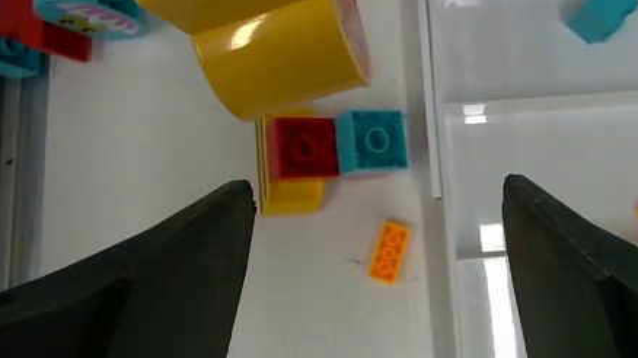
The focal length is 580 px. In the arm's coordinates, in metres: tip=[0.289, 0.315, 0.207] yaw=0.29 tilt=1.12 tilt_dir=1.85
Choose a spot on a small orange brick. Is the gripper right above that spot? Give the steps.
Small orange brick: at (389, 252)
Going straight down, the gripper lands at: (382, 230)
Offset right in the picture ~ 0.005 m
Offset up in the picture ~ -0.012 m
Picture right, in the arm's axes = (cos(yaw), sin(yaw)) = (cos(0.29), sin(0.29)) = (0.958, 0.286)
Picture up, in the arm's axes = (-sin(yaw), cos(yaw)) = (-0.286, 0.958)
Move = offset right * picture right + offset up * picture up = 0.005 * (0.958, 0.286) + (-0.012) * (-0.286, 0.958) = (0.008, -0.010) m
New position = tip + move = (0.289, 0.315) + (0.008, -0.010) = (0.297, 0.305) m
Length of the move = sqrt(0.008**2 + (-0.010)**2) = 0.013 m
Lined up (within 0.02 m)? 0.013 < 0.02, so yes
